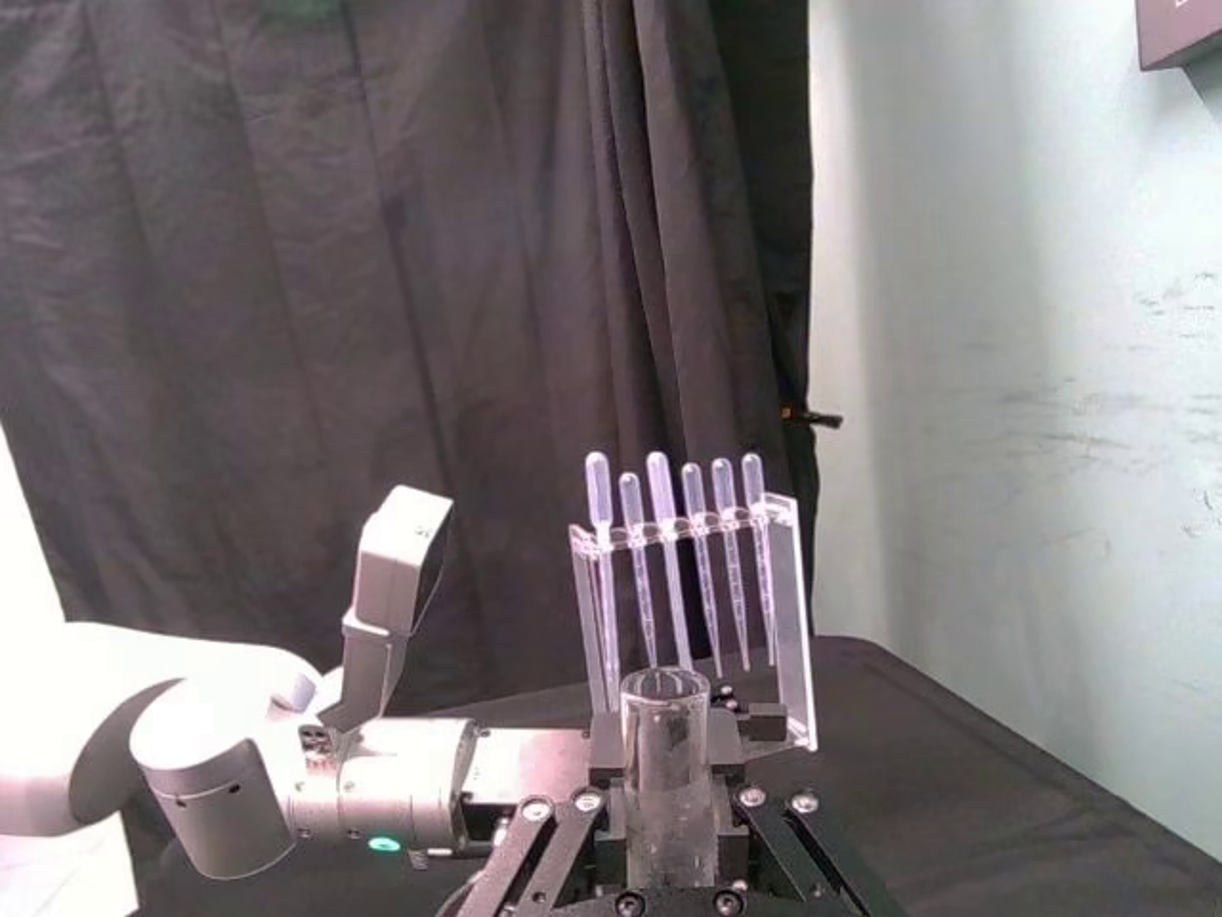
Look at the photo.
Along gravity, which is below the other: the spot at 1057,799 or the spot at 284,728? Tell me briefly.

It's the spot at 1057,799.

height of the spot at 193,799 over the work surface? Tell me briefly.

Its height is 145 millimeters.

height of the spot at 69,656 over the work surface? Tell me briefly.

Its height is 193 millimeters.

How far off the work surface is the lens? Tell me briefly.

The camera is at 305 millimeters.

